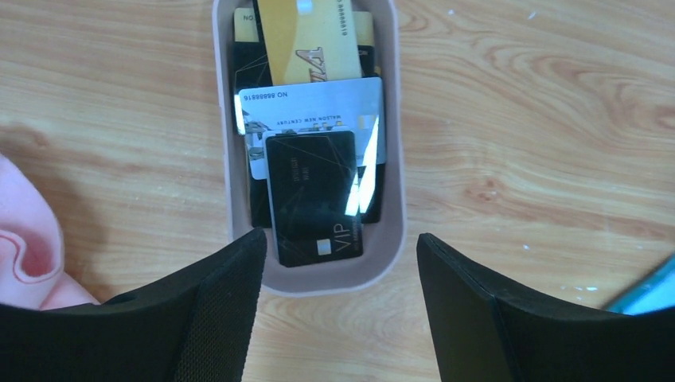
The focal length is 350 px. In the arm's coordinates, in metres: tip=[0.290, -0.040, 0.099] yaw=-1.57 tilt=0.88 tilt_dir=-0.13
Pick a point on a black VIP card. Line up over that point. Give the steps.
Black VIP card: at (314, 200)
Spot straight below the gripper: (325, 222)
Gap right in the image ≈ -0.007 m
Gap up in the image ≈ 0.015 m
Image right, in the arm's axes = (cos(yaw), sin(yaw)) = (cos(-1.57), sin(-1.57)) = (0.001, -1.000)
Image up, in the arm's axes = (-sin(yaw), cos(yaw)) = (1.000, 0.001)
Move = gap right · image right + gap up · image up = -0.007 · (0.001, -1.000) + 0.015 · (1.000, 0.001) = (0.015, 0.007) m
New position = tip + move = (0.290, -0.040) + (0.015, 0.007) = (0.305, -0.033) m
Distance to move = √(0.015² + 0.007²) = 0.017 m
Lined up already (within 0.02 m)? 0.017 < 0.02, so yes
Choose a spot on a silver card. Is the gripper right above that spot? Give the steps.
Silver card: at (310, 119)
Spot straight below the gripper: (325, 222)
Gap right in the image ≈ -0.011 m
Gap up in the image ≈ 0.064 m
Image right, in the arm's axes = (cos(yaw), sin(yaw)) = (cos(-1.57), sin(-1.57)) = (0.001, -1.000)
Image up, in the arm's axes = (-sin(yaw), cos(yaw)) = (1.000, 0.001)
Move = gap right · image right + gap up · image up = -0.011 · (0.001, -1.000) + 0.064 · (1.000, 0.001) = (0.064, 0.011) m
New position = tip + move = (0.290, -0.040) + (0.064, 0.011) = (0.354, -0.029) m
Distance to move = √(0.064² + 0.011²) = 0.065 m
Lined up (within 0.02 m)? 0.065 ≥ 0.02, so no
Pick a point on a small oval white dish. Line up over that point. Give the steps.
Small oval white dish: at (318, 282)
Spot straight below the gripper: (325, 222)
Gap right in the image ≈ -0.004 m
Gap up in the image ≈ -0.038 m
Image right, in the arm's axes = (cos(yaw), sin(yaw)) = (cos(-1.57), sin(-1.57)) = (0.001, -1.000)
Image up, in the arm's axes = (-sin(yaw), cos(yaw)) = (1.000, 0.001)
Move = gap right · image right + gap up · image up = -0.004 · (0.001, -1.000) + (-0.038) · (1.000, 0.001) = (-0.038, 0.004) m
New position = tip + move = (0.290, -0.040) + (-0.038, 0.004) = (0.252, -0.036) m
Distance to move = √((-0.038)² + 0.004²) = 0.038 m
Lined up already (within 0.02 m)? 0.038 ≥ 0.02, so no
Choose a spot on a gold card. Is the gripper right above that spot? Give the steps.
Gold card: at (306, 40)
Spot straight below the gripper: (325, 222)
Gap right in the image ≈ -0.015 m
Gap up in the image ≈ 0.109 m
Image right, in the arm's axes = (cos(yaw), sin(yaw)) = (cos(-1.57), sin(-1.57)) = (0.001, -1.000)
Image up, in the arm's axes = (-sin(yaw), cos(yaw)) = (1.000, 0.001)
Move = gap right · image right + gap up · image up = -0.015 · (0.001, -1.000) + 0.109 · (1.000, 0.001) = (0.109, 0.015) m
New position = tip + move = (0.290, -0.040) + (0.109, 0.015) = (0.399, -0.025) m
Distance to move = √(0.109² + 0.015²) = 0.110 m
Lined up (within 0.02 m)? 0.110 ≥ 0.02, so no
